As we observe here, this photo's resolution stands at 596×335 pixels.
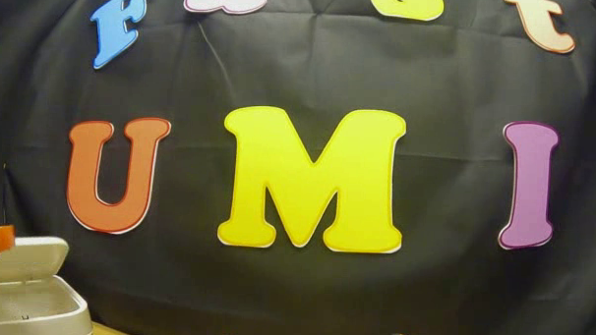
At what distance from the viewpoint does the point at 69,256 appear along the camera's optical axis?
665 millimetres

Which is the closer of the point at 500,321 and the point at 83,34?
the point at 500,321

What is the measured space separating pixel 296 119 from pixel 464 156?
36.1 centimetres

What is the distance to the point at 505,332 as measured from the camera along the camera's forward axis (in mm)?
532

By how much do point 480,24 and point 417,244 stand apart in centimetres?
66.5

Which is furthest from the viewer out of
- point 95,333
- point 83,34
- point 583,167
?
point 83,34

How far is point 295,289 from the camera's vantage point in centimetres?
59.8

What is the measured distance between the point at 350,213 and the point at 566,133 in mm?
577

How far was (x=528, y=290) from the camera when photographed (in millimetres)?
526

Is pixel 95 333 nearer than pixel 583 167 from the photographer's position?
No

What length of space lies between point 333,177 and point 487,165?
325 mm

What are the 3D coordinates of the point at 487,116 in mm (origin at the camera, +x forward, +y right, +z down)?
(592, 409, -139)

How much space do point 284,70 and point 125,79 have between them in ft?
1.400

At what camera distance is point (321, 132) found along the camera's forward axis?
0.640 metres

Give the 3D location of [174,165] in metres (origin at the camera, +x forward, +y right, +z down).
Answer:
(0.664, -0.275, -0.010)

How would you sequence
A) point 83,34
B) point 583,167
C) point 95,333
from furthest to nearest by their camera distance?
point 83,34 > point 95,333 > point 583,167

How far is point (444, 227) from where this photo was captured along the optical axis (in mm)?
570

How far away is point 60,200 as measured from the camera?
2.255 feet

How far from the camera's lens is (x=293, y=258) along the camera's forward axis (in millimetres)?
606

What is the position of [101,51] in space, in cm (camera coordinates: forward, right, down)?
(73.6, -58.1, -40.7)

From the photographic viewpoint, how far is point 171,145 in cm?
67.2

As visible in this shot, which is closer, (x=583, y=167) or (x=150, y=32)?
(x=583, y=167)

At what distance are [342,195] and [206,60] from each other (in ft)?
1.585
